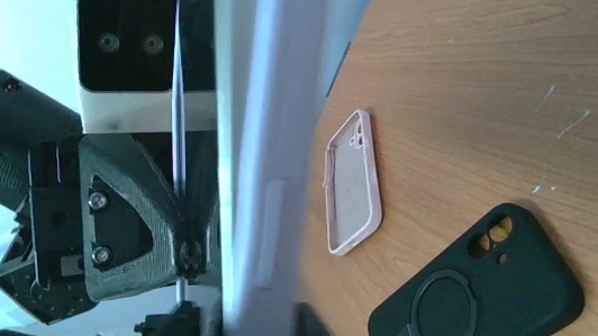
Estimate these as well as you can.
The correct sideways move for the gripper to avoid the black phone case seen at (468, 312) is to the left.
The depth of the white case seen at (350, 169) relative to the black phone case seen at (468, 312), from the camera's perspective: farther.
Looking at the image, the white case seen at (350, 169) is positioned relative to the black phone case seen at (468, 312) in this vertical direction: up.
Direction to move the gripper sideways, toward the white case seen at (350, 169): right.
